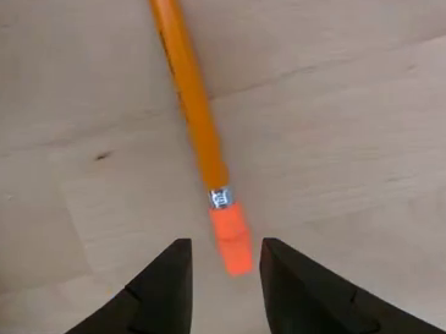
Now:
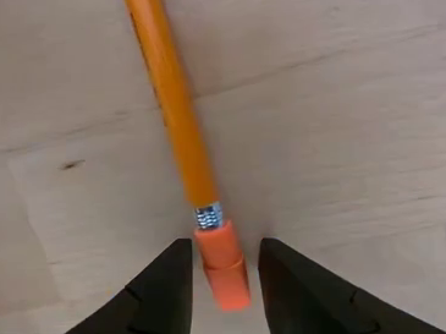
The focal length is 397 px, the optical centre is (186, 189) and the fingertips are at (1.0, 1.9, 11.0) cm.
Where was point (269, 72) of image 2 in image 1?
[271, 78]
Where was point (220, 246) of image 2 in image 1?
[230, 222]
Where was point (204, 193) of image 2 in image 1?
[218, 178]
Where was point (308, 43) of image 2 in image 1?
[302, 55]
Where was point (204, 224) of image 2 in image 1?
[217, 203]
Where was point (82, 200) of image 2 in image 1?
[111, 186]
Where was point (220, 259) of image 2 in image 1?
[229, 232]
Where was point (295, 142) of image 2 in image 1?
[291, 136]
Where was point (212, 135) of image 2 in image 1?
[223, 131]
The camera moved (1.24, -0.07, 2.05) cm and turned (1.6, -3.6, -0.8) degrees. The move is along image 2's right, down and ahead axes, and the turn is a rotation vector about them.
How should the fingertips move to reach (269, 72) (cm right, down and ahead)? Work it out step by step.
Match in image 1: (271, 78)
Lens distortion: small
Corrected for the turn = (271, 78) rotated by (-1.6, 3.6, 0.8) degrees = (298, 90)
Shift in x = 298 - 269 = 29 px
Pixels from centre = 298 - 186 = 112 px
Depth = (focal length * move right - pixels from centre * move ahead) / shift = (397 * 1.24 - 112 * 2.05) / 29 = (492.28 - 229.6) / 29 = 262.68 / 29 = 9.1 cm
Right of the camera = (x - centre x) * depth / focal length = (269 - 186) * 9.1 / 397 = 1.9 cm
Down from the camera = (y - centre y) * depth / focal length = (72 - 189) * 9.1 / 397 = -2.7 cm
Offset = (right, down, depth) - fingertips = (1.9, -2.7, 9.1) - (1.0, 1.9, 11.0) = (0.9, -4.6, -1.9) cm
Would the fingertips close on that exact spot? no
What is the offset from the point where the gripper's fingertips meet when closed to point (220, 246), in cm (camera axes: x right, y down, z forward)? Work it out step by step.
Match in image 1: (230, 222)
Lens distortion: small
Corrected for the turn = (230, 222) rotated by (-1.6, 3.6, 0.8) degrees = (255, 234)
Shift in x = 255 - 220 = 35 px
Pixels from centre = 255 - 186 = 69 px
Depth = (focal length * move right - pixels from centre * move ahead) / shift = (397 * 1.24 - 69 * 2.05) / 35 = (492.28 - 141.45) / 35 = 350.83 / 35 = 10.0 cm
Right of the camera = (x - centre x) * depth / focal length = (220 - 186) * 10.0 / 397 = 0.9 cm
Down from the camera = (y - centre y) * depth / focal length = (246 - 189) * 10.0 / 397 = 1.4 cm
Offset = (right, down, depth) - fingertips = (0.9, 1.4, 10.0) - (1.0, 1.9, 11.0) = (-0.1, -0.5, -1.0) cm
Would the fingertips close on that exact spot? yes
